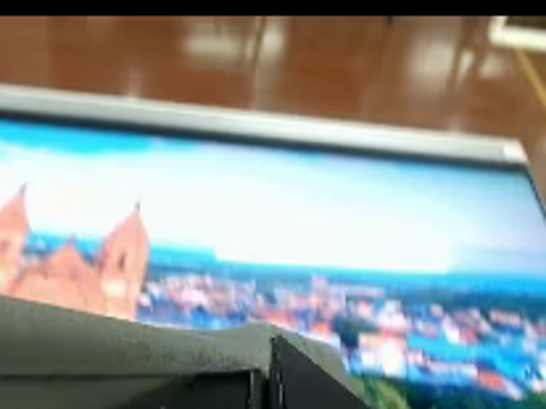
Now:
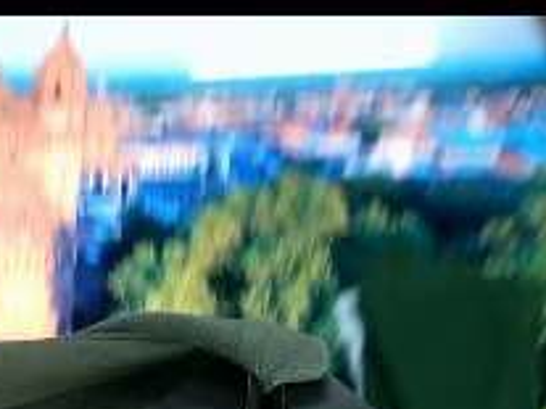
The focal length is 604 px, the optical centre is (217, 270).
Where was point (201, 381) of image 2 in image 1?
on the gripper
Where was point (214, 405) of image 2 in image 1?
on the gripper
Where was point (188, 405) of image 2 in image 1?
on the gripper
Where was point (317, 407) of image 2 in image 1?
on the gripper
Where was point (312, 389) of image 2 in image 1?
on the gripper
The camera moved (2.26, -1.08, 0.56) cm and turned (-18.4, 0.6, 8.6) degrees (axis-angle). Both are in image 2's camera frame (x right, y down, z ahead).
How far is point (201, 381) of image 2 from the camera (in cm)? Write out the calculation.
In image 1: it moves with the camera, so can't triangulate
Depth by eye: about 13.7 cm
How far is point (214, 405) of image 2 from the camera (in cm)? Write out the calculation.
In image 1: it moves with the camera, so can't triangulate
Depth by eye: about 12.4 cm
